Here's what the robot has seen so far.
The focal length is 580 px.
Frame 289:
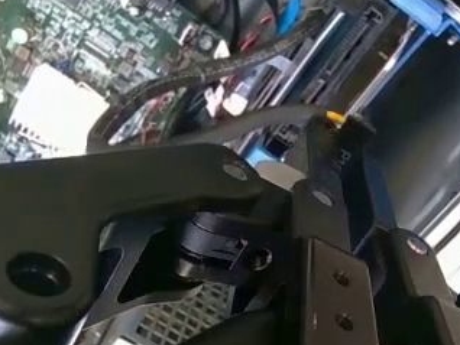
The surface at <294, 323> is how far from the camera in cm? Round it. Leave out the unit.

8

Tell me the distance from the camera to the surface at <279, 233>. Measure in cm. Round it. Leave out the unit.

11

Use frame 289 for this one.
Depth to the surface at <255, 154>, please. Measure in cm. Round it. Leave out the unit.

20

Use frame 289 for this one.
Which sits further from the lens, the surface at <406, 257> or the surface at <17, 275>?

surface at <406, 257>

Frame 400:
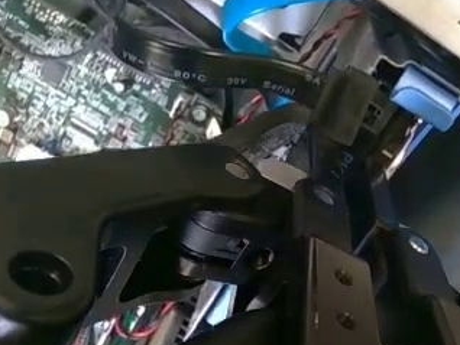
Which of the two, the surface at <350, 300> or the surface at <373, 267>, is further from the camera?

surface at <373, 267>

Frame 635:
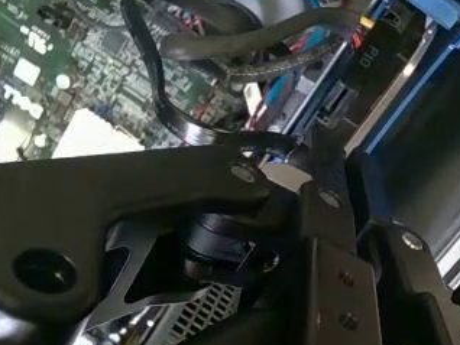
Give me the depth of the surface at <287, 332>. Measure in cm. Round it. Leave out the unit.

9

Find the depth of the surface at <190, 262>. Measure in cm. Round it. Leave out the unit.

11

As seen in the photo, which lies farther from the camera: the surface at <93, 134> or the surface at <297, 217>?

surface at <93, 134>

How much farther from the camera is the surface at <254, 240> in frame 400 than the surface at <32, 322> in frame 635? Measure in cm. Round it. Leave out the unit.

4

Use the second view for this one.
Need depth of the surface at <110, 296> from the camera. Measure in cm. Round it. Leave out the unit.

10

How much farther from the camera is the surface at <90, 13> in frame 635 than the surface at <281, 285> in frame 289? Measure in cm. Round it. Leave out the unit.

24

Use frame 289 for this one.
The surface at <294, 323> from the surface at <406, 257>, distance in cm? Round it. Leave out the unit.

4

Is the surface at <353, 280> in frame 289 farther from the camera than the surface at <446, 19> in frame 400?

No.

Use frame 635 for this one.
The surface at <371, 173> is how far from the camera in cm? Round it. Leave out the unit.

15

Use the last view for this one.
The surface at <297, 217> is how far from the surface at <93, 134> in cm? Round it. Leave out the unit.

26

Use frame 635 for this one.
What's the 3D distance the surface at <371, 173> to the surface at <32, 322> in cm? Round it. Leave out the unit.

10

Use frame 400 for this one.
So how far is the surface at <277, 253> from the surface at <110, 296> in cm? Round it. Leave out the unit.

3

